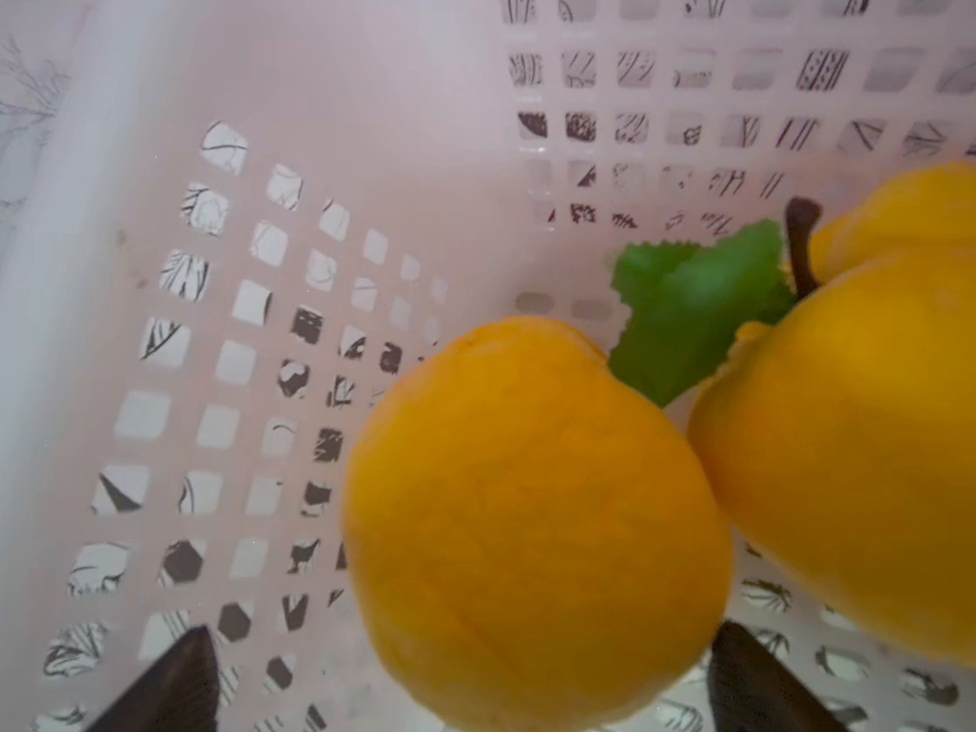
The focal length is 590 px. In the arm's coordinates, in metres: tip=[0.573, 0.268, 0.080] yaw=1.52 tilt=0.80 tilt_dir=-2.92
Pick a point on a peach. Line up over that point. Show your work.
Peach: at (535, 529)
Where the gripper would land: (464, 663)
Offset right in the image ~ 0.014 m
Offset up in the image ~ 0.020 m
Image right, in the arm's axes = (cos(yaw), sin(yaw)) = (cos(1.52), sin(1.52)) = (0.051, 0.999)
Image up, in the arm's axes = (-sin(yaw), cos(yaw)) = (-0.999, 0.051)
Move = offset right * image right + offset up * image up = 0.014 * (0.051, 0.999) + 0.020 * (-0.999, 0.051) = (-0.019, 0.015) m
Goal = tip + move = (0.573, 0.268) + (-0.019, 0.015) = (0.554, 0.283) m
Length of the move = sqrt((-0.019)**2 + 0.015**2) = 0.024 m
Lined up before the move (within 0.02 m)? 0.024 >= 0.02, so no
